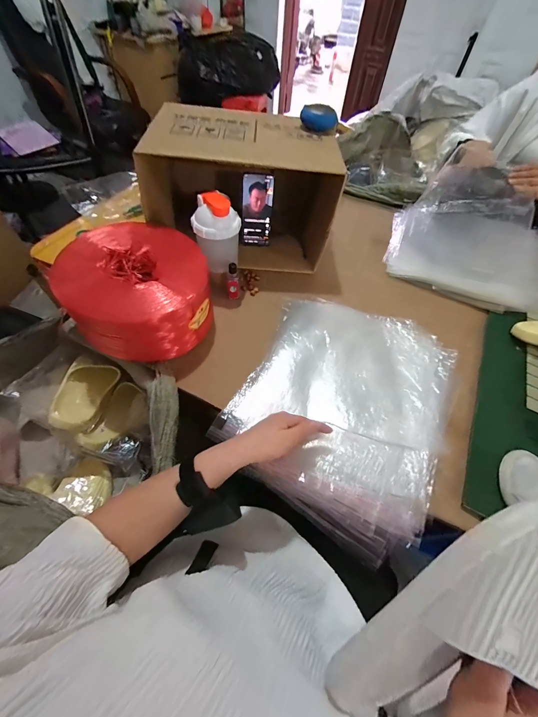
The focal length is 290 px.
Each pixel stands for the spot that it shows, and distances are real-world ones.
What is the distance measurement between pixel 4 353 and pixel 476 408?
1.077 m

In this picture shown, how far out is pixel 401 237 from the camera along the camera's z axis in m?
0.833

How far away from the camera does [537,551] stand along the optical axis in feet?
0.698

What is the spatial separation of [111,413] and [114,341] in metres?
0.169

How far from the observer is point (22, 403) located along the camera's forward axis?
67.8 centimetres

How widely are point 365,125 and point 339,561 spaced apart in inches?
57.45

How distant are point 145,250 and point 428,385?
60.9 centimetres

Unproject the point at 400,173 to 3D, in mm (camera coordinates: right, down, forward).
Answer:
(527, -742, 1150)

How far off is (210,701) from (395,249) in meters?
0.900

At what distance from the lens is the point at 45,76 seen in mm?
1816

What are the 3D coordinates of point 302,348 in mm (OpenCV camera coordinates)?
(67, -20, 582)

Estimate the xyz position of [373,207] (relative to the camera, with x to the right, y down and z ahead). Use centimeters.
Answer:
(36.3, -52.2, 99.5)

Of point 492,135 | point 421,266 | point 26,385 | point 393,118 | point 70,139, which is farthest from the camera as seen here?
point 70,139

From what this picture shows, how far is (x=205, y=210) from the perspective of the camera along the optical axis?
1.867 ft

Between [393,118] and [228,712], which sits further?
[393,118]

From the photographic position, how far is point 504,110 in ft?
3.128

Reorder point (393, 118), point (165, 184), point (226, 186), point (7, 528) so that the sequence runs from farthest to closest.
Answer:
point (393, 118) → point (226, 186) → point (165, 184) → point (7, 528)

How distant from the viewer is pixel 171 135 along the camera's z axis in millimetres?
593

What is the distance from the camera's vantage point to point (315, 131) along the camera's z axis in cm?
68.5

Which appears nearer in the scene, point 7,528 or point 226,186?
point 7,528

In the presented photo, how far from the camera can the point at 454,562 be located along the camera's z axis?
0.233 meters

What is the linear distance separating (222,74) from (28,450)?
8.700 ft
